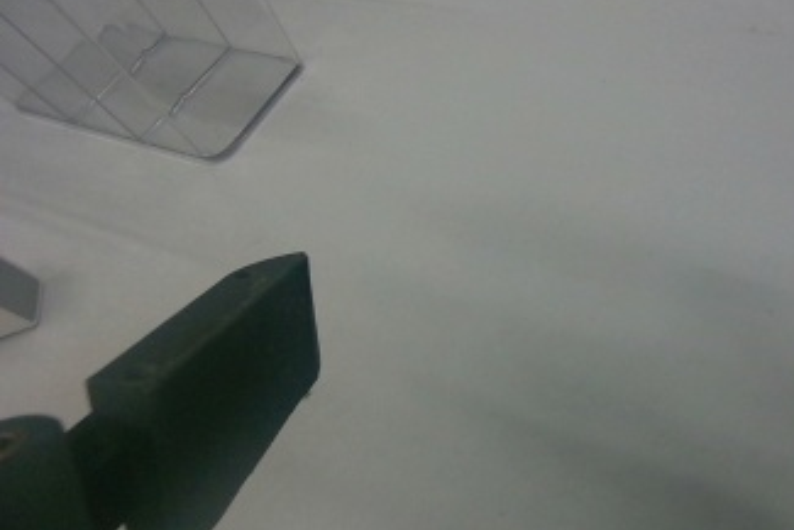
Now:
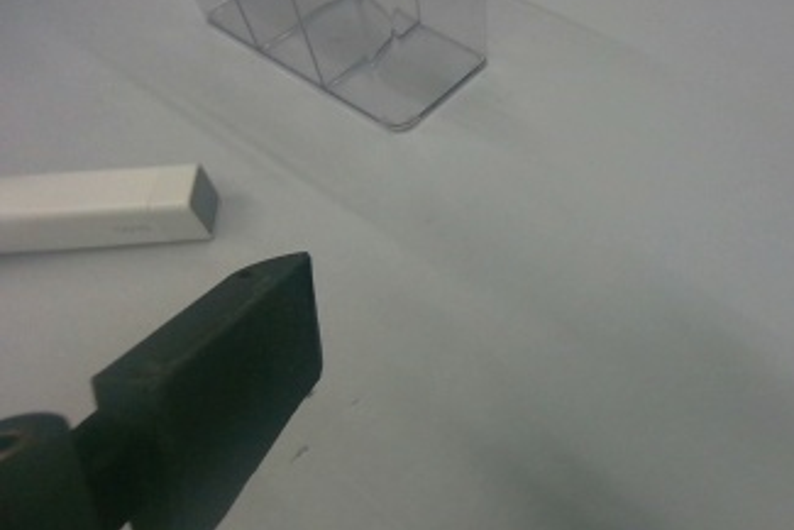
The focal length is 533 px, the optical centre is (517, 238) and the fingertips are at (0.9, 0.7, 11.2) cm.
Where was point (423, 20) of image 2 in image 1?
[233, 44]
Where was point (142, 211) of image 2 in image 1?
out of view
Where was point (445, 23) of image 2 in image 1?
[253, 39]
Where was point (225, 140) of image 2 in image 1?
[43, 221]
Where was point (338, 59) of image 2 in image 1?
[152, 108]
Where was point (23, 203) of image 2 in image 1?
out of view
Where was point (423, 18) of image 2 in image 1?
[232, 41]
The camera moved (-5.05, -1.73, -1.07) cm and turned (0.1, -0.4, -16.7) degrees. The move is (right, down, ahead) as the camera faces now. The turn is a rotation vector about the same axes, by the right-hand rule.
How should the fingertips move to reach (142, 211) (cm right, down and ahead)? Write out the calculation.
In image 1: out of view, so can't triangulate
Estimated depth ≈ 16.4 cm
Right of the camera = (x − centre x) × depth ÷ focal length = (142 − 517) × 16.4 ÷ 533 = -11.5 cm
Down from the camera = (y − centre y) × depth ÷ focal length = (211 − 238) × 16.4 ÷ 533 = -0.8 cm
Offset = (right, down, depth) − fingertips = (-11.5, -0.8, 16.4) − (0.9, 0.7, 11.2) = (-12.4, -1.5, 5.2) cm
Would closing now pinch that exact spot? no
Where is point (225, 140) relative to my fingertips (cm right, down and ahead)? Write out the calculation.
In image 1: (43, 221)
Lens distortion: small
Corrected for the turn = (43, 221) rotated by (-0.1, 0.4, 16.7) degrees = (74, 88)
Shift in x = 74 − 225 = -151 px
Pixels from centre = 74 − 517 = -443 px
Depth = (focal length × move right − pixels from centre × move ahead) ÷ shift = (533 × (-5.05) − (-443) × (-1.07)) ÷ (-151) = (-2691.65 − 474.01) ÷ (-151) = -3165.66 ÷ (-151) = 21.0 cm
Right of the camera = (x − centre x) × depth ÷ focal length = (225 − 517) × 21.0 ÷ 533 = -11.5 cm
Down from the camera = (y − centre y) × depth ÷ focal length = (140 − 238) × 21.0 ÷ 533 = -3.9 cm
Offset = (right, down, depth) − fingertips = (-11.5, -3.9, 21.0) − (0.9, 0.7, 11.2) = (-12.4, -4.6, 9.8) cm
Would closing now pinch that exact spot? no
